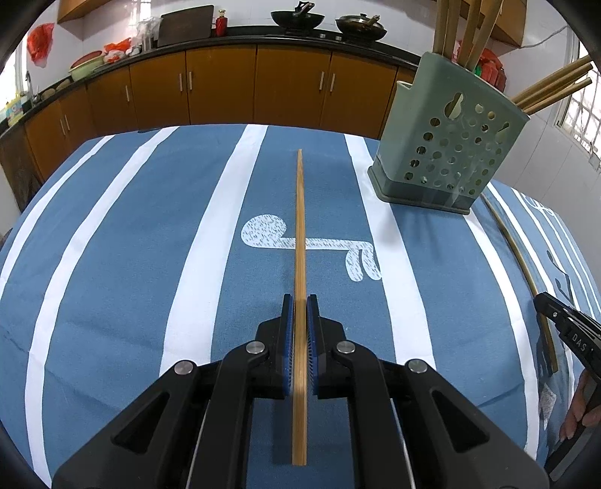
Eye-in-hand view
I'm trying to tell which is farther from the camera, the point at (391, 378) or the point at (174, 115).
the point at (174, 115)
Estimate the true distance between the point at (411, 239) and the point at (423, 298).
2.2 inches
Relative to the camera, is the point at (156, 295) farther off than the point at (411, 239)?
no
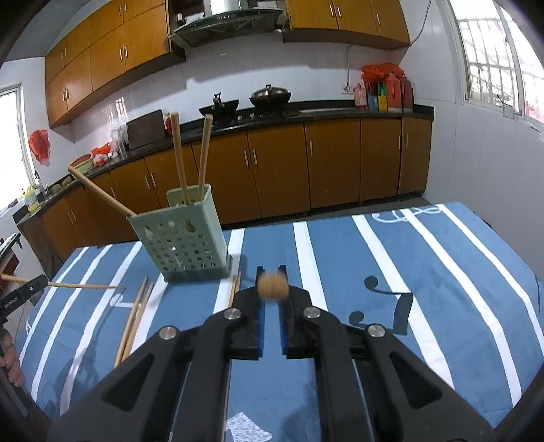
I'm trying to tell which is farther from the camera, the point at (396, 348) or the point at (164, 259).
the point at (164, 259)
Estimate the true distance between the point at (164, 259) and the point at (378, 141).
62.5 inches
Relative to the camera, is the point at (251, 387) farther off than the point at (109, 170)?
no
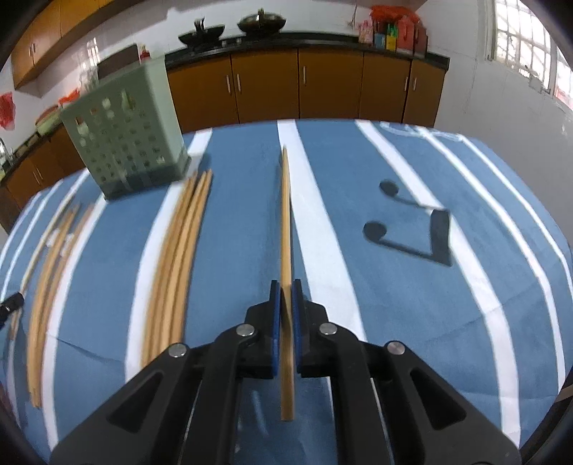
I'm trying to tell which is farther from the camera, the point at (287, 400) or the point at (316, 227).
the point at (316, 227)
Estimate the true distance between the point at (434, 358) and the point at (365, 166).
8.3 inches
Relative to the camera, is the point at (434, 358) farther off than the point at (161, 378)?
yes
